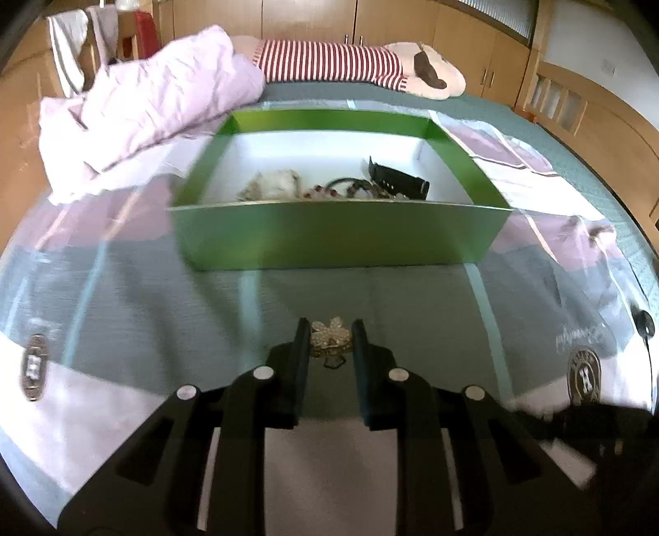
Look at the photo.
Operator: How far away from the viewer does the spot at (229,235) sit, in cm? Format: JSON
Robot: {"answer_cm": 17.1}
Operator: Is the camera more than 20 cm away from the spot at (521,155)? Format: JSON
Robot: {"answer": true}
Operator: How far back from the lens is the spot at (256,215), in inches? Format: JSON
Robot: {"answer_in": 6.3}
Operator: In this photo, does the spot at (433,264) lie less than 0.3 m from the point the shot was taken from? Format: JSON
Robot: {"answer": true}
